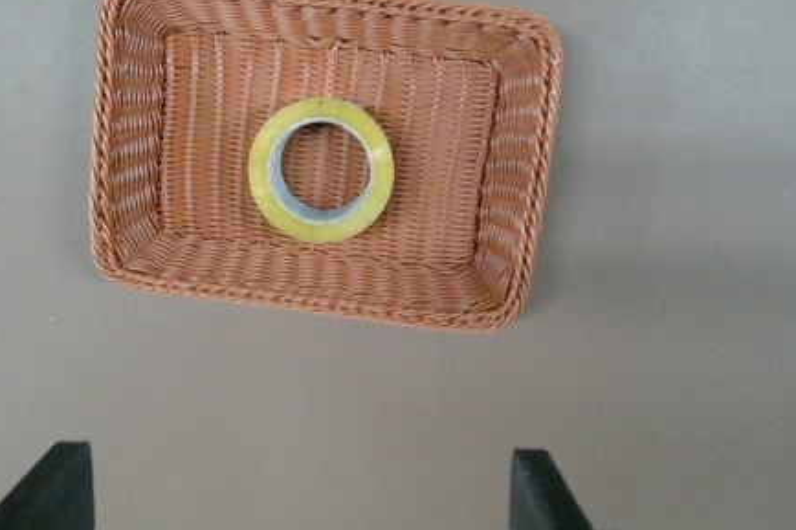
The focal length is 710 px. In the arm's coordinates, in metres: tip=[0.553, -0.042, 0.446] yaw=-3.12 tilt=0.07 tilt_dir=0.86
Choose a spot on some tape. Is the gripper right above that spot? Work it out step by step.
Tape: pixel (382, 169)
Where the gripper would land: (358, 228)
Error right in the image ≈ 0.019 m
Error up in the image ≈ 0.046 m
Image right, in the arm's axes = (cos(yaw), sin(yaw)) = (cos(-3.12), sin(-3.12)) = (-1.000, -0.022)
Image up, in the arm's axes = (-sin(yaw), cos(yaw)) = (0.022, -1.000)
Move = error right * image right + error up * image up = 0.019 * (-1.000, -0.022) + 0.046 * (0.022, -1.000) = (-0.018, -0.046) m
Target = tip + move = (0.553, -0.042) + (-0.018, -0.046) = (0.535, -0.088) m
Length of the move = sqrt((-0.018)^2 + (-0.046)^2) = 0.049 m
Lined up (within 0.02 m)? 0.049 >= 0.02, so no
